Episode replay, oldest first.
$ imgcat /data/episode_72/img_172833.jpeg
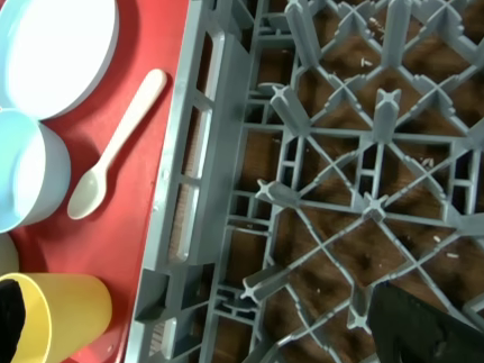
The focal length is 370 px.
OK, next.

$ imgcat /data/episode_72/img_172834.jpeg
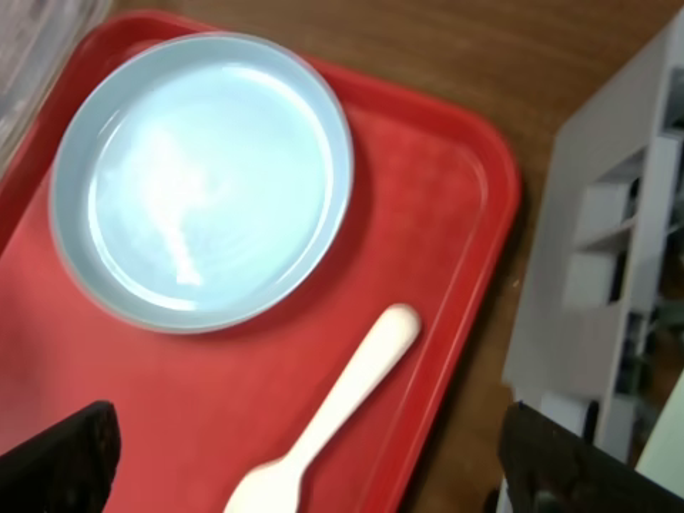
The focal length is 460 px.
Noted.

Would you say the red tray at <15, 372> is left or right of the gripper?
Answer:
left
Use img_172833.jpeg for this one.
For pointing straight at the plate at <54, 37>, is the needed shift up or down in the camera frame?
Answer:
up
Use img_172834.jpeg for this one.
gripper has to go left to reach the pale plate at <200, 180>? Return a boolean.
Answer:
true
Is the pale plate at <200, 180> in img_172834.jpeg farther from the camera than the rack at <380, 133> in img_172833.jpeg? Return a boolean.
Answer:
true
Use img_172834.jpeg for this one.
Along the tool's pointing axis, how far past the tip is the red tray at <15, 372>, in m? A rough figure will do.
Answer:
0.16 m
